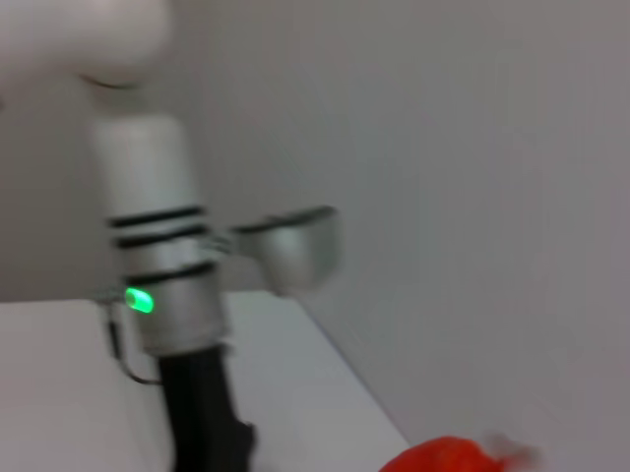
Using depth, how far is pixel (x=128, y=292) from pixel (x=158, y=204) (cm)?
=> The distance is about 7 cm.
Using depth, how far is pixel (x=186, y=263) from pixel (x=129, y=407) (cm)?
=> The distance is about 30 cm.
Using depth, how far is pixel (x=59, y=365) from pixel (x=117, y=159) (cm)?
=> The distance is about 36 cm.
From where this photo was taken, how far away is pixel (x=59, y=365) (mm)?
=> I'd say 668 mm.
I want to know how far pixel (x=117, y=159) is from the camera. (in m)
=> That's 0.40 m.
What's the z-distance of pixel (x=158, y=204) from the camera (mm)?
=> That's 405 mm.
